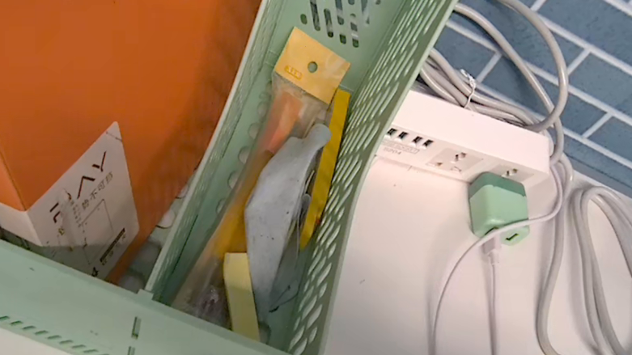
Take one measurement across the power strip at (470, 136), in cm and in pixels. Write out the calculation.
Physical size ≈ 5.3 cm
Endpoints: (458, 179), (477, 113)
Size in pixels = √((477 − 458)² + (179 − 113)²) = 69 px
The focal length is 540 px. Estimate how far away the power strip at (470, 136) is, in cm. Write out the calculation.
Distance from the camera = focal length × physical size ÷ size in pixels = 540 × 5.3 ÷ 69 = 41.5 cm
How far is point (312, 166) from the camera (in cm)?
37.7
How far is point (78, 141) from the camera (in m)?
0.232
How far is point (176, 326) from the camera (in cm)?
23.5
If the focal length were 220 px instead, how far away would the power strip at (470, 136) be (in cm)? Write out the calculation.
Distance from the camera = focal length × physical size ÷ size in pixels = 220 × 5.3 ÷ 69 = 16.9 cm
